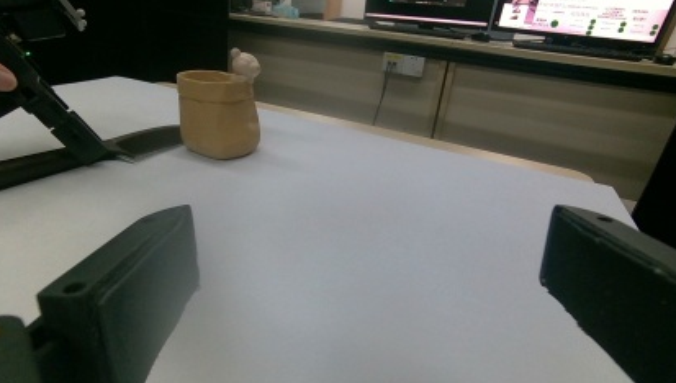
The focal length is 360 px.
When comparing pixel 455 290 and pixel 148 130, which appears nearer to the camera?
pixel 455 290

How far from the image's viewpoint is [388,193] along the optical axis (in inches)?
13.15

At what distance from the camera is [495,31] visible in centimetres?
153.9

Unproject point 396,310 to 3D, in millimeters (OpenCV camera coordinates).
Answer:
(34, 69, 205)

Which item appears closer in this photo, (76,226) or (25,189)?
(76,226)

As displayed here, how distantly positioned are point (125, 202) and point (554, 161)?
4.912 ft

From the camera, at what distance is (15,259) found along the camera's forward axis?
0.705 feet

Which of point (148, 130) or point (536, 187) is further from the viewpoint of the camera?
point (148, 130)

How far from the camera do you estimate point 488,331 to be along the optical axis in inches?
7.75

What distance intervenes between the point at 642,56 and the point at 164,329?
70.29 inches

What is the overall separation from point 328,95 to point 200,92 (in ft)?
4.327

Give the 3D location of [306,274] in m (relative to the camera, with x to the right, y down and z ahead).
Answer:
(-0.020, 0.053, 0.226)

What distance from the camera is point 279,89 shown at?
1.697 meters

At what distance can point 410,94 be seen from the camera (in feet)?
4.831

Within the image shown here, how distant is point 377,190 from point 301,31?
4.574ft

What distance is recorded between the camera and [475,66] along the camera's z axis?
135.2 cm

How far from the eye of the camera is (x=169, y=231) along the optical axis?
0.073 metres
